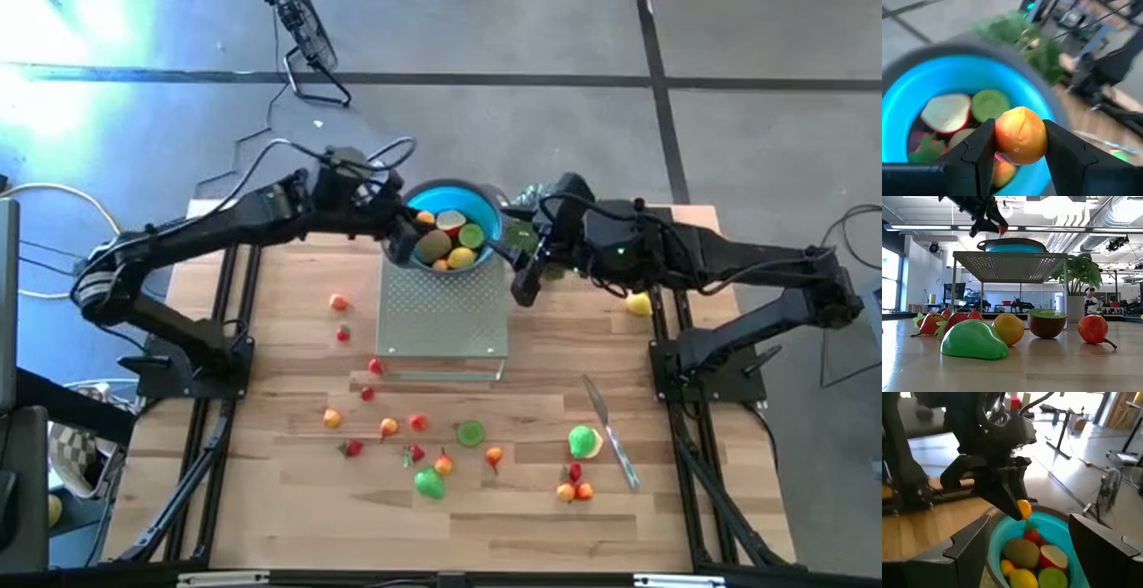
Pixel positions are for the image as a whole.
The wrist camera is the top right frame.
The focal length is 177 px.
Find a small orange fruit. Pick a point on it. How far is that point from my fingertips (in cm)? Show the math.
Where the fingertips would meet: pixel (1018, 130), depth ≈ 11.0 cm
Small orange fruit: pixel (1021, 135), depth ≈ 8.8 cm
Ahead = object depth - fingertip depth = 8.8 - 11.0 = -2.2 cm
Right of the fingertips ≈ 0.0 cm
Down from the fingertips ≈ -0.1 cm
Distance = √(ahead² + right² + down²) = √((-2.2)² + 0.0² + (-0.1)²) = 2.2 cm
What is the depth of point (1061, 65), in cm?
33.4
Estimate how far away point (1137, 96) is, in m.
2.29
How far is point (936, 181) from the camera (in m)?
0.04
